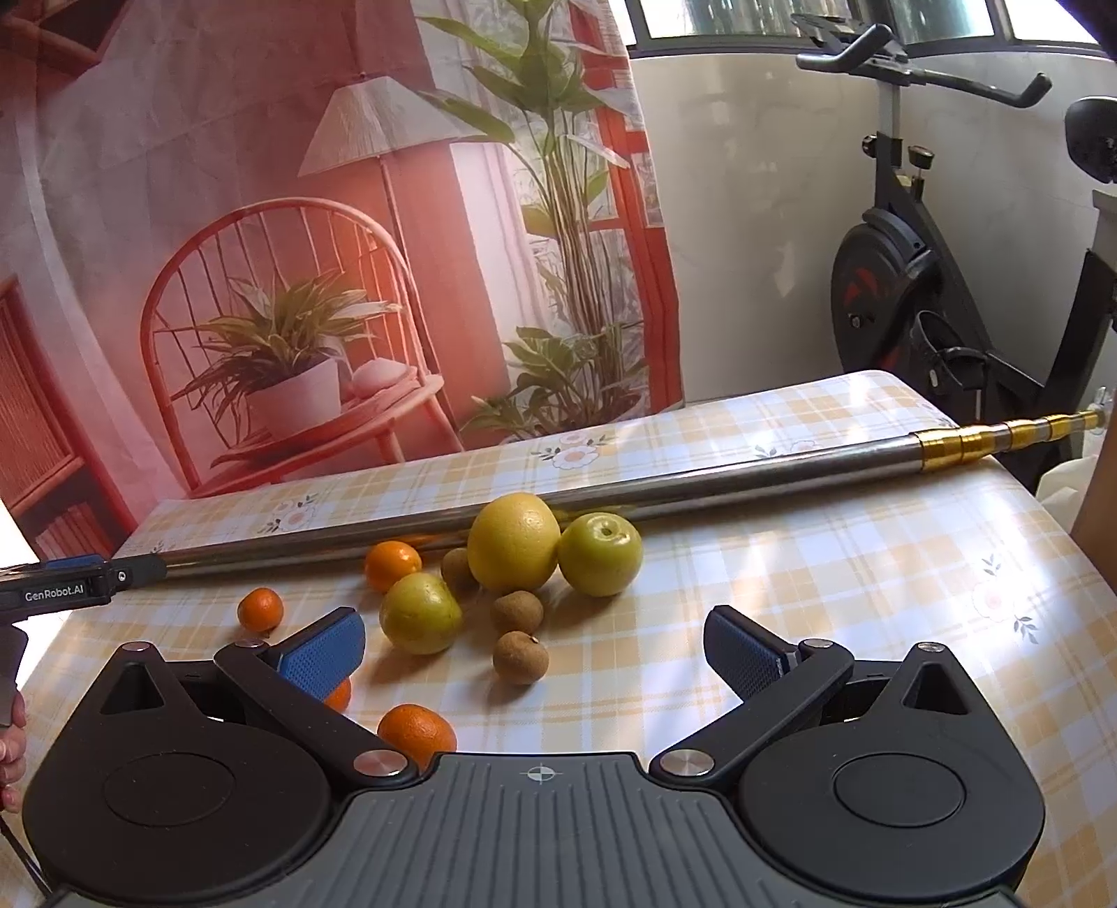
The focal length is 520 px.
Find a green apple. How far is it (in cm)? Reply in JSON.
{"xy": [601, 554], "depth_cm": 27.4}
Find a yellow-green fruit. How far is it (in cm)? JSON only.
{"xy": [419, 613], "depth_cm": 26.8}
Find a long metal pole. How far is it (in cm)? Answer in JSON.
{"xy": [699, 486], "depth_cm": 31.9}
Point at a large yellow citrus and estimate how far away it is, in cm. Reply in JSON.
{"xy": [514, 542], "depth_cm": 28.5}
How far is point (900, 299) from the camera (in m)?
0.773
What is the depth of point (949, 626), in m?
0.203
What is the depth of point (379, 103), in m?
0.544
